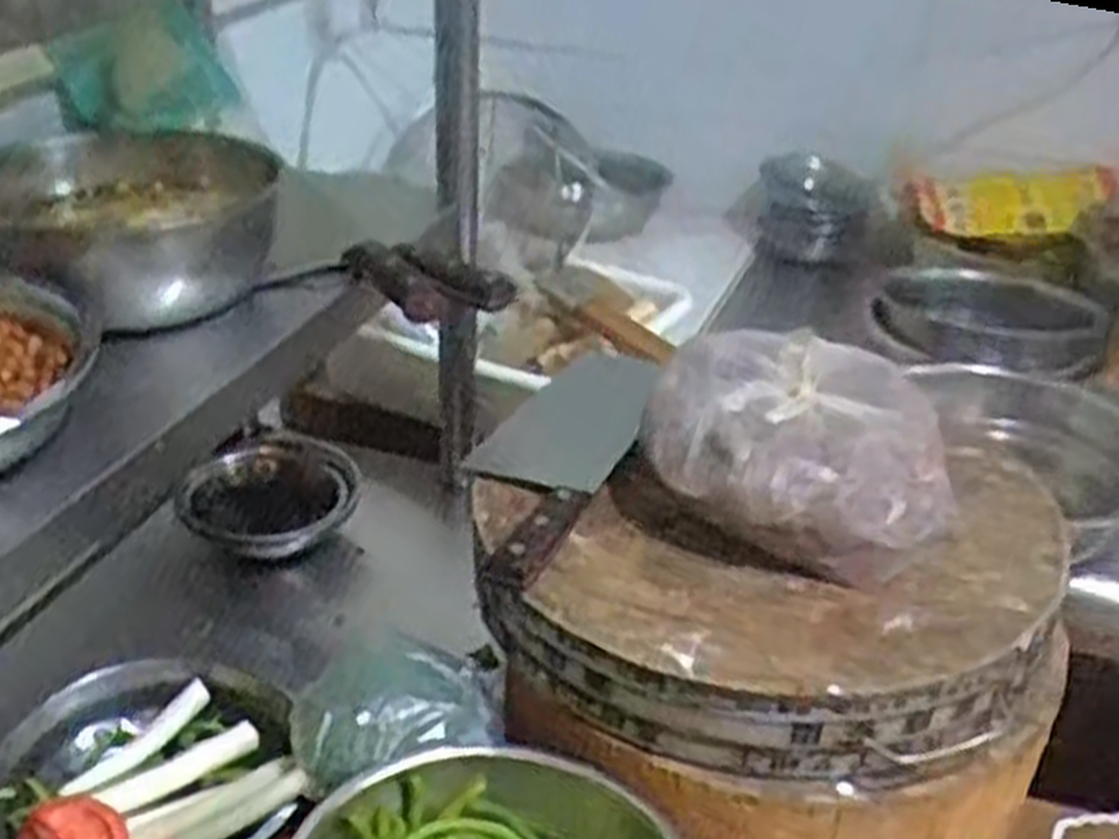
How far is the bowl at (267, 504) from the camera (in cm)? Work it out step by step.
Endpoints: (173, 496), (359, 496)
Physical size ≈ 17.0 cm
Size in the image = 359 - 173 = 186 px
Focal length ≈ 1230 px
Distance = focal length · physical size / size in the image = 1230 · 17.0 / 186 = 112.4 cm
